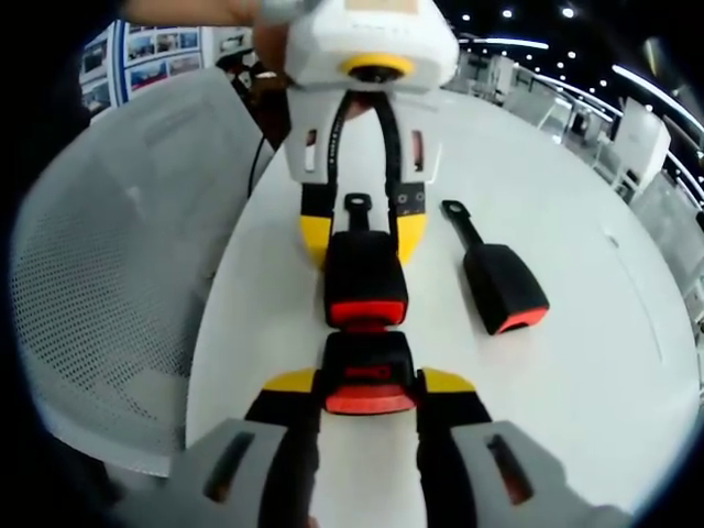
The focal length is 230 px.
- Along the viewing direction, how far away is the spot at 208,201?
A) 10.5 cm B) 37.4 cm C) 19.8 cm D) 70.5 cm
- C
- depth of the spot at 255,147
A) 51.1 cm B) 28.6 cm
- B
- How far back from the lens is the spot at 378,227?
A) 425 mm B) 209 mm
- B
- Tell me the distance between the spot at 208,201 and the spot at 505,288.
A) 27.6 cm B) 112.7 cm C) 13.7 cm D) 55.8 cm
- A
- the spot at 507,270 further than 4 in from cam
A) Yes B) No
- A
